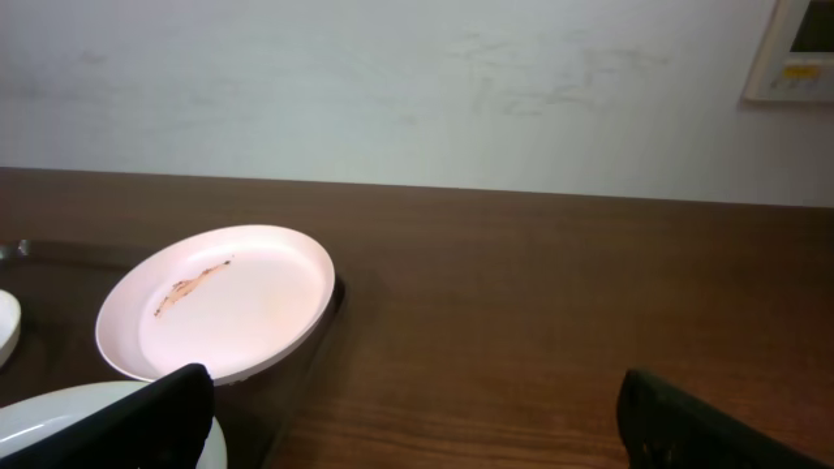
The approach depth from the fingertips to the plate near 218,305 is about 24 cm.
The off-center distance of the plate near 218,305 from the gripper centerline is 17 cm to the left.
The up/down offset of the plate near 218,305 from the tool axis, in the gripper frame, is 14 cm down.
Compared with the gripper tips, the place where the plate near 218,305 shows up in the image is higher.
